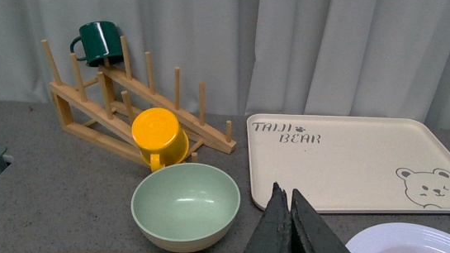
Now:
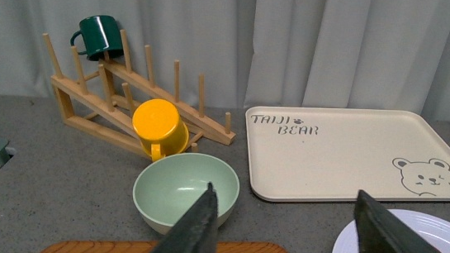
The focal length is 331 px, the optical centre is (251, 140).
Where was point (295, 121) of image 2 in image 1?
[297, 129]
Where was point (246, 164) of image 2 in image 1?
[247, 173]
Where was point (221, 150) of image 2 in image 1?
[222, 158]
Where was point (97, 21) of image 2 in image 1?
[97, 27]
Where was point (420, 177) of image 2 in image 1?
[424, 188]
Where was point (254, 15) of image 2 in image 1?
[256, 22]
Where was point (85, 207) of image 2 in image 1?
[82, 218]
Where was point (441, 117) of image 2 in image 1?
[445, 126]
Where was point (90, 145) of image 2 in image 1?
[89, 153]
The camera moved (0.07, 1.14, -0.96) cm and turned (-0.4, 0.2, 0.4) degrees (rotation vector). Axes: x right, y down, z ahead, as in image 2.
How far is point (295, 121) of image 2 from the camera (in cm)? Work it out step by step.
In image 1: (297, 129)
Lens distortion: small
Without the rotation = (297, 129) rotated by (0.4, -0.2, -0.4) degrees = (296, 126)
Shift in y = 126 - 121 = 5 px, too small to triangulate
Depth ≈ 70.1 cm
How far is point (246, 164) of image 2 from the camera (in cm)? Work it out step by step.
In image 1: (247, 173)
Lens distortion: small
Without the rotation = (247, 173) rotated by (0.4, -0.2, -0.4) degrees = (246, 171)
Shift in y = 171 - 164 = 7 px, too small to triangulate
Depth ≈ 57.4 cm
